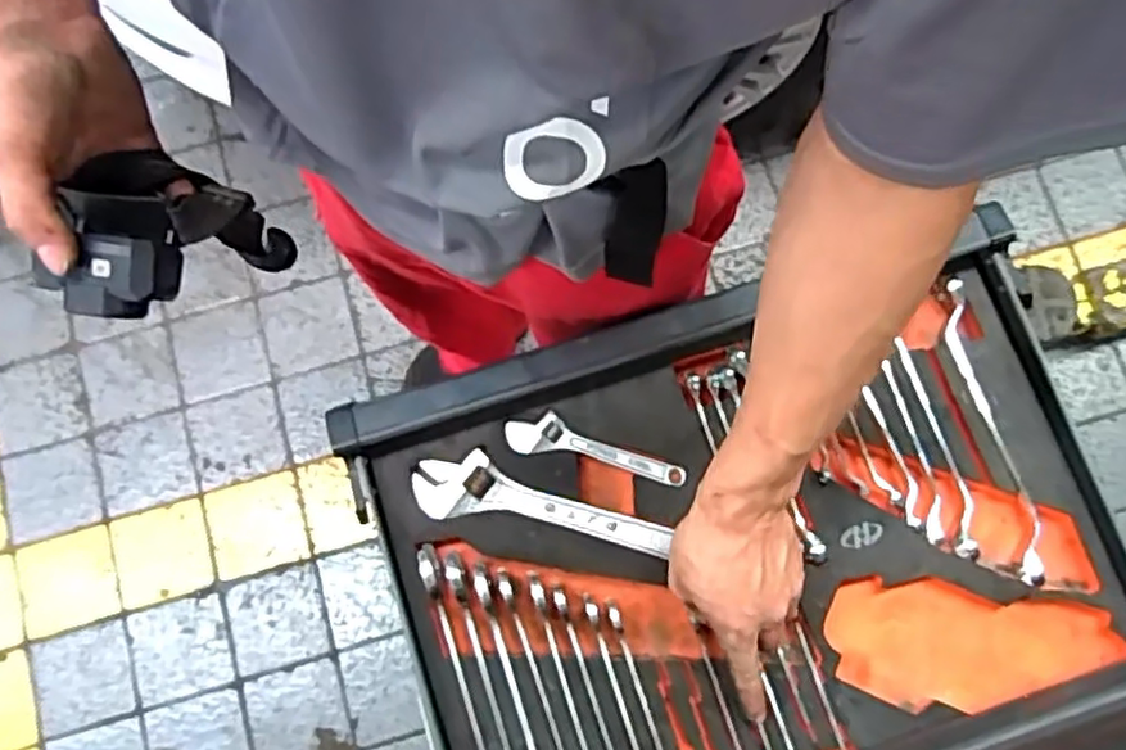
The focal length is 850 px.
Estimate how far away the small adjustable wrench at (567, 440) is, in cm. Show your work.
Opposite edges: (504, 432), (687, 472)
Actual size across the line of sight: about 15.0 cm
Apparent size = sqrt((687 - 504)^2 + (472 - 432)^2) = 187 px
Depth = focal length * actual size / apparent size = 850 * 15.0 / 187 = 68.2 cm
